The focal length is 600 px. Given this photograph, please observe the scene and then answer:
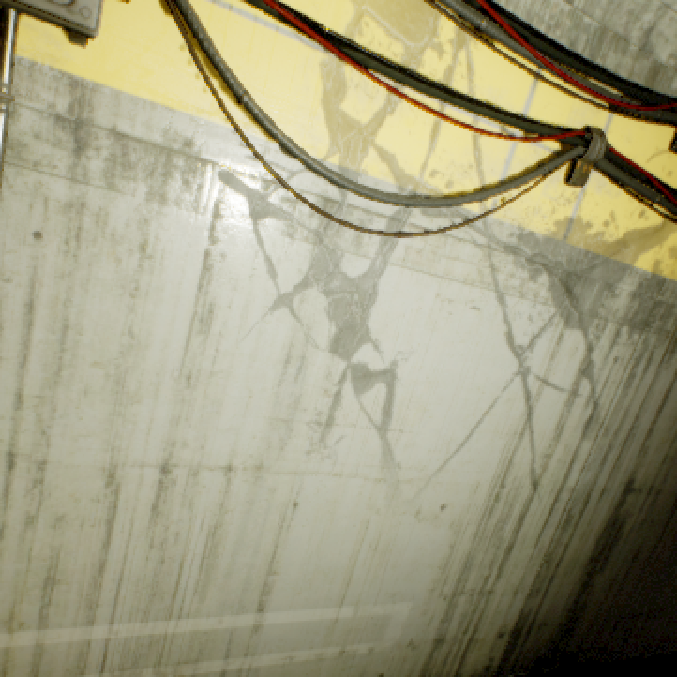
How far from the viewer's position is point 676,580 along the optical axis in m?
7.11

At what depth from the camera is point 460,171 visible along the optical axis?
412 centimetres

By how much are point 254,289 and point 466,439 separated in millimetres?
2244

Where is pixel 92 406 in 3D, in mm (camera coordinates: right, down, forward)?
(-1444, 414, 3528)

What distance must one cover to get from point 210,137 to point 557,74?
7.63ft

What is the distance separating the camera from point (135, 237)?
11.1 feet

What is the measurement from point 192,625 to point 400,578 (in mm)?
1809

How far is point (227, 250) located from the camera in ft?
11.8

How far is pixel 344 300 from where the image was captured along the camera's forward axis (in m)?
4.03

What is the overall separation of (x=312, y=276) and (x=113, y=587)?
8.13 feet

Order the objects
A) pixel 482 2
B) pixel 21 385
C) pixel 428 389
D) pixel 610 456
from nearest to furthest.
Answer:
pixel 21 385 → pixel 482 2 → pixel 428 389 → pixel 610 456

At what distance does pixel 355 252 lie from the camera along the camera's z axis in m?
3.96

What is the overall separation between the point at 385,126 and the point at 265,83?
2.56 ft

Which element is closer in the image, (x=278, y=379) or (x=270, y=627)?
(x=278, y=379)

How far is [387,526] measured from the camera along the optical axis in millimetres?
4799

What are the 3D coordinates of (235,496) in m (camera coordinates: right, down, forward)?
(-0.72, 1.12, 4.11)

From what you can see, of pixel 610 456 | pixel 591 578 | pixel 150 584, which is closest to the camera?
pixel 150 584

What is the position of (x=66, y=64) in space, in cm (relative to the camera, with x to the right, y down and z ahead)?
(-129, -128, 303)

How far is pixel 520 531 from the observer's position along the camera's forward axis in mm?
5544

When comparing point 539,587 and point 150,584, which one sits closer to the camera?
point 150,584

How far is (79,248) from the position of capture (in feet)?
10.7

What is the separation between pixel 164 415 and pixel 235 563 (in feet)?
4.39

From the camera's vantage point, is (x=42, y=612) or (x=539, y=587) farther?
(x=539, y=587)
